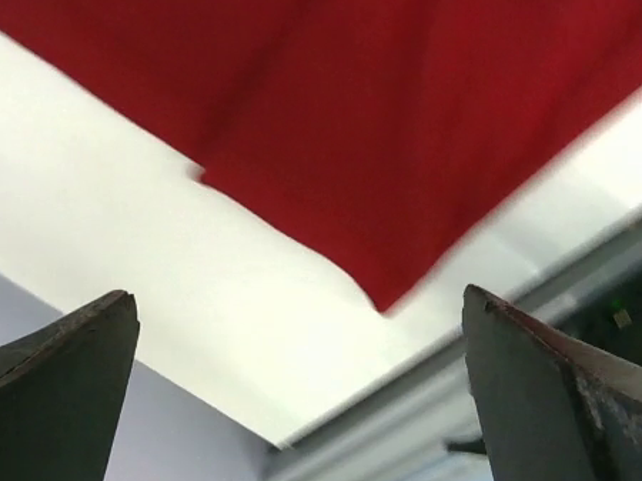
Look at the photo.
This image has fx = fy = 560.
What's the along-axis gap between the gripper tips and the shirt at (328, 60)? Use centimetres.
13.3
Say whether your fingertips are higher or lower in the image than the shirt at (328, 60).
lower
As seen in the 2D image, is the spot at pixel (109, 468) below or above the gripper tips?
below
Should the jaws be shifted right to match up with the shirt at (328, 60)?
yes
